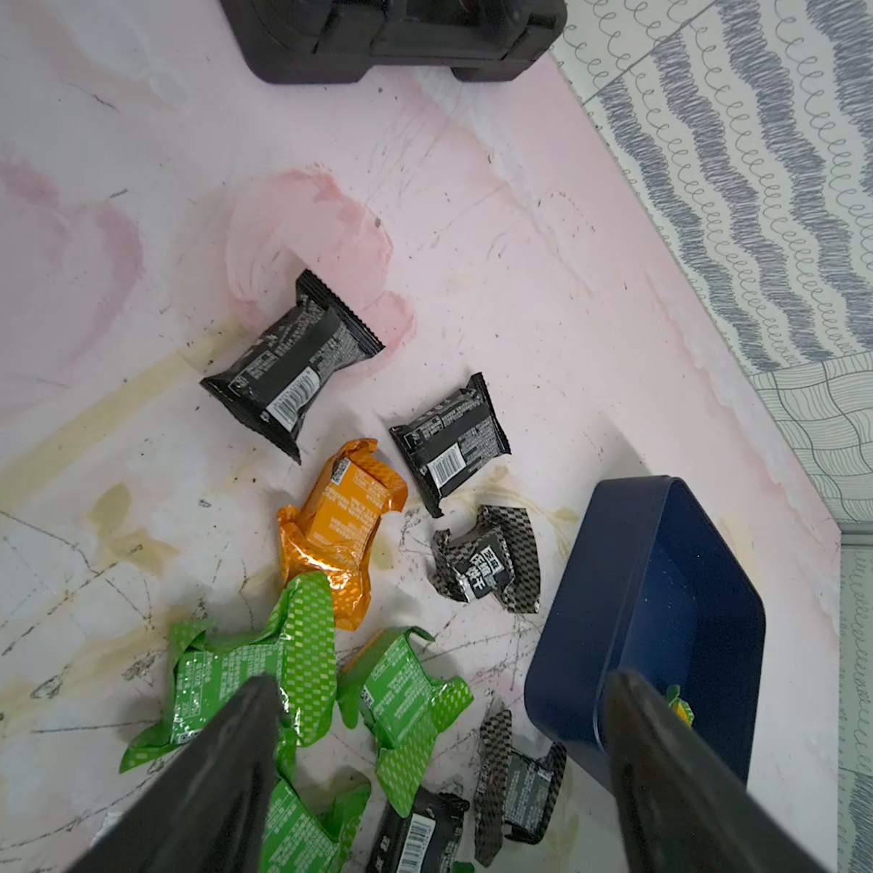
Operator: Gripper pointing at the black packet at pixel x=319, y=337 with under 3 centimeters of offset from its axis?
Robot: nope
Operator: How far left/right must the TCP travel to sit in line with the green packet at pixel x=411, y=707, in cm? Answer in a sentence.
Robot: The sideways correction needed to align the end effector with the green packet at pixel x=411, y=707 is 1.5 centimeters to the left.
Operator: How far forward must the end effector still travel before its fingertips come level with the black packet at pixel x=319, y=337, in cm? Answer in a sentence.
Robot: The axial distance from the jaws to the black packet at pixel x=319, y=337 is 16.1 centimeters.
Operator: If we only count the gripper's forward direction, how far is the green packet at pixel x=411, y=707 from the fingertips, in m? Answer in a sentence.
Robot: Depth-wise, along the approach, the green packet at pixel x=411, y=707 lies in front of the fingers by 0.096 meters.
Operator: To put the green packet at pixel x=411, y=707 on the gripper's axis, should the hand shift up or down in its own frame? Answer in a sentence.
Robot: In the tool frame, pointing straight at the green packet at pixel x=411, y=707 requires the gripper to move down.
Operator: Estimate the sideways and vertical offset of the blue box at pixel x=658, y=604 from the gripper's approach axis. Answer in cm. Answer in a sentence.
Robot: Aligning the claw with the blue box at pixel x=658, y=604 in gripper coordinates takes 18.8 centimeters to the right and 23.3 centimeters down.
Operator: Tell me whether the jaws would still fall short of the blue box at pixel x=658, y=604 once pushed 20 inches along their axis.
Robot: nope
